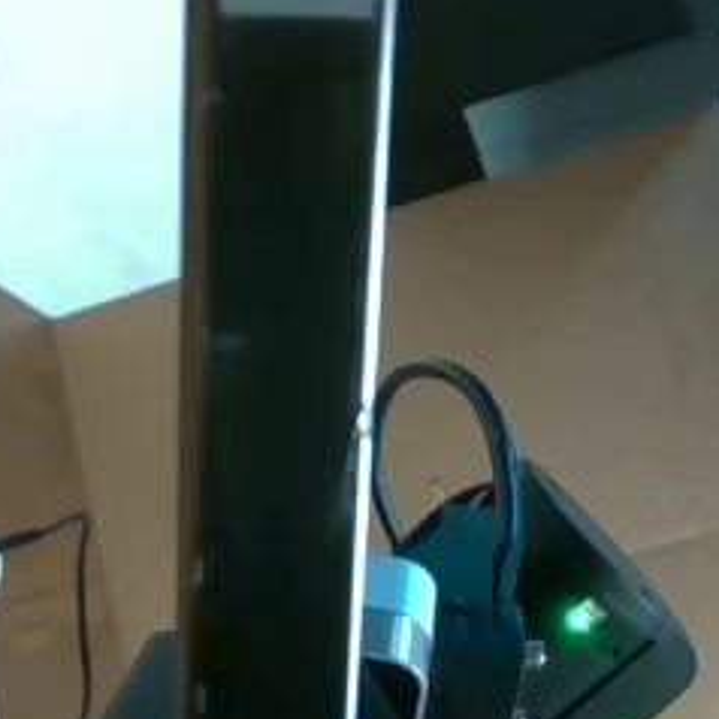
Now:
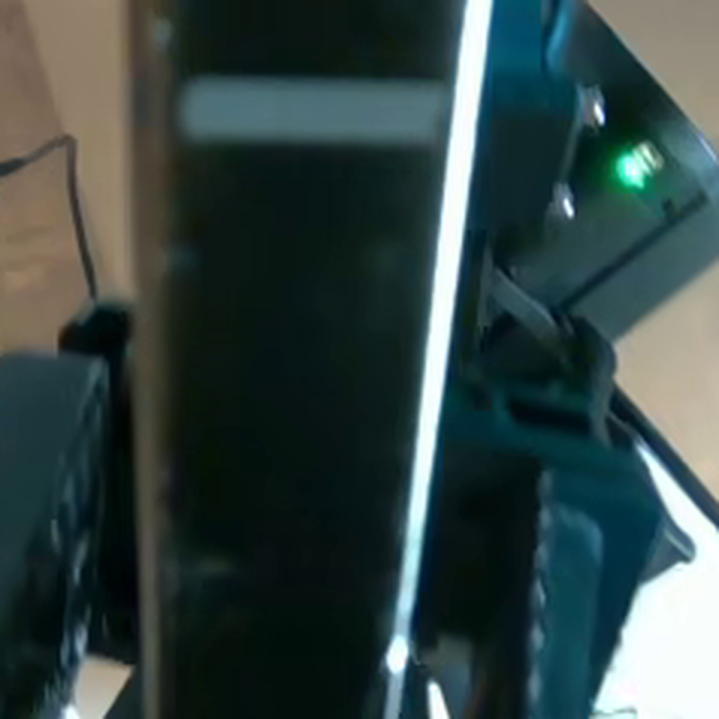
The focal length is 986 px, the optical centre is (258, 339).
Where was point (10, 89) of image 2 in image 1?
[40, 452]
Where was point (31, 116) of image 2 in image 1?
[58, 481]
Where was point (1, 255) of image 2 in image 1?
[13, 615]
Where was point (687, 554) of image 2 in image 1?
out of view
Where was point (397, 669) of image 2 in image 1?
moved
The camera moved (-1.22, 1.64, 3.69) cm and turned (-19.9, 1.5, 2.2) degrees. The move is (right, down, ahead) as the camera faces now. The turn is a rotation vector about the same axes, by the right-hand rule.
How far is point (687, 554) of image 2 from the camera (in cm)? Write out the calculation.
Same point in image 1: out of view, so can't triangulate
Estimated depth ≈ 27.3 cm
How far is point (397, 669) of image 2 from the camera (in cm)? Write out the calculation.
Same point in image 1: it moved, so can't triangulate
Estimated depth ≈ 6.0 cm
